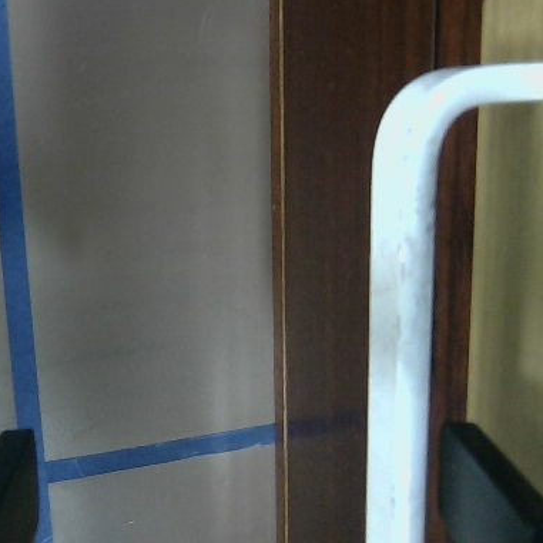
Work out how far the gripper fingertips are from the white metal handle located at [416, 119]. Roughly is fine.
9 cm
